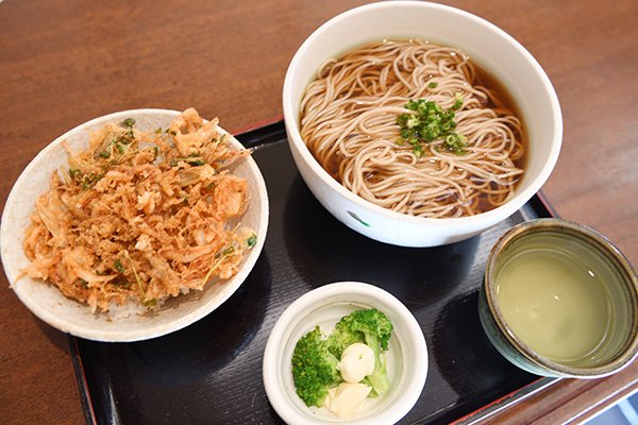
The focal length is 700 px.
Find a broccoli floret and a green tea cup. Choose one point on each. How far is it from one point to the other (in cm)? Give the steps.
Broccoli floret: pixel (369, 336), depth: about 36.0 cm
Green tea cup: pixel (559, 300), depth: about 38.0 cm
Offset across the image: about 10.7 cm
Depth offset = 38.0 - 36.0 = 2.0 cm
Distance = sqrt(offset across the image^2 + depth offset^2) = sqrt(10.7^2 + 2.0^2) = 10.9 cm
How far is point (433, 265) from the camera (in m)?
0.409
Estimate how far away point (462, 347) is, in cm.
38.3
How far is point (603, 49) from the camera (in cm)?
52.9
